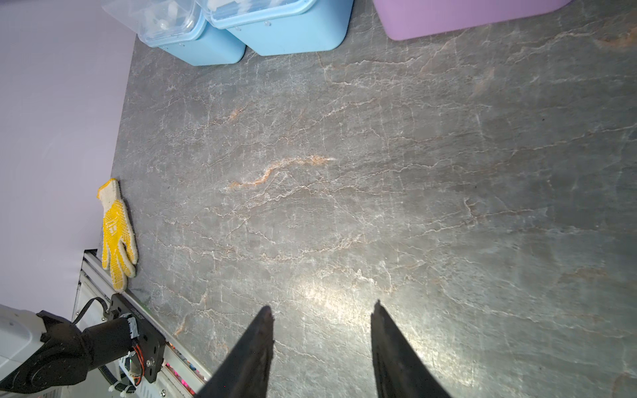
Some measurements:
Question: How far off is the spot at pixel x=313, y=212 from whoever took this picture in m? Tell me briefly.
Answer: Roughly 0.254 meters from the viewpoint.

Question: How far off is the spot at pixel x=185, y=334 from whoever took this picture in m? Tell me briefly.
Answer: Roughly 0.345 meters from the viewpoint.

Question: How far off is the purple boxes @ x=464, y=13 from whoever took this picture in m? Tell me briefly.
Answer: Roughly 0.176 meters from the viewpoint.

